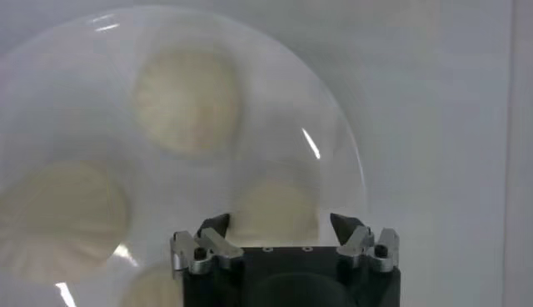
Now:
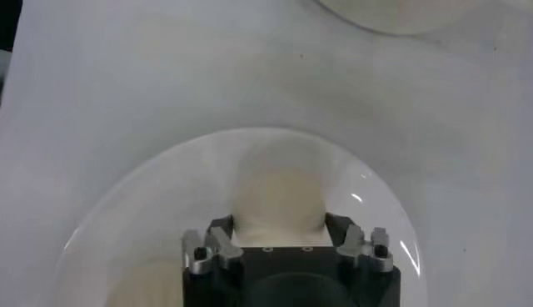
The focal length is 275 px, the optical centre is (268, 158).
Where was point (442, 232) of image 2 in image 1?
[381, 119]
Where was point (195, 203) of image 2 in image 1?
[93, 100]
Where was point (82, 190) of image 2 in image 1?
out of view
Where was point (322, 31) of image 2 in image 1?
out of view
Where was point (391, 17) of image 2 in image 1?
out of view
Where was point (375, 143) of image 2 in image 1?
[293, 29]
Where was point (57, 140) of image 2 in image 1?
out of view
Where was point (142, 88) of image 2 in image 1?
out of view
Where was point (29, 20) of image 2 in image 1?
out of view
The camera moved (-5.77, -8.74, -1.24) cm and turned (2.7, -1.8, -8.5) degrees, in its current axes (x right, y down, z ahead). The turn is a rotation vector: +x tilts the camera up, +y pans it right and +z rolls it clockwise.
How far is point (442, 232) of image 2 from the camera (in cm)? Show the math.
Same point in image 1: (381, 119)
Lens distortion: small
Without the rotation = (381, 119) rotated by (-2.7, 1.8, 8.5) degrees = (394, 150)
Disparity in y = 150 - 232 = -82 px
Pixels from centre = 150 - 158 = -8 px
Depth = (focal length * move down - pixels from centre * move ahead) / disparity = (275 * (-8.74) - (-8) * (-1.24)) / (-82) = (-2403.5 - 9.92) / (-82) = -2413.42 / (-82) = 29.4 cm
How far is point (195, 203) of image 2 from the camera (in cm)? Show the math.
Same point in image 1: (93, 100)
Lens distortion: small
Without the rotation = (93, 100) rotated by (-2.7, 1.8, 8.5) degrees = (116, 91)
Disparity in y = 91 - 203 = -112 px
Pixels from centre = 91 - 158 = -67 px
Depth = (focal length * move down - pixels from centre * move ahead) / disparity = (275 * (-8.74) - (-67) * (-1.24)) / (-112) = (-2403.5 - 83.08) / (-112) = -2486.58 / (-112) = 22.2 cm
